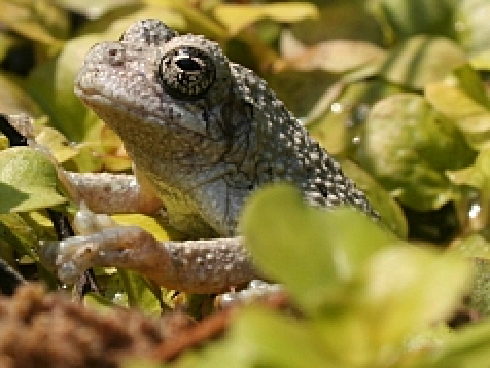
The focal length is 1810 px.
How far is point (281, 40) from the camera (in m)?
0.19
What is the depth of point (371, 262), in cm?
11.1
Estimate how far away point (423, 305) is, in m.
0.11
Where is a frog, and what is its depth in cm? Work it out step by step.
Pixel: (186, 159)
Edge pixels: (149, 278), (219, 48)
Apparent size = √((219 − 149)² + (278 − 48)²) = 240 px
Physical size ≈ 2.3 cm
Distance from the camera = focal length × physical size ÷ apparent size = 1810 × 2.3 ÷ 240 = 17.3 cm
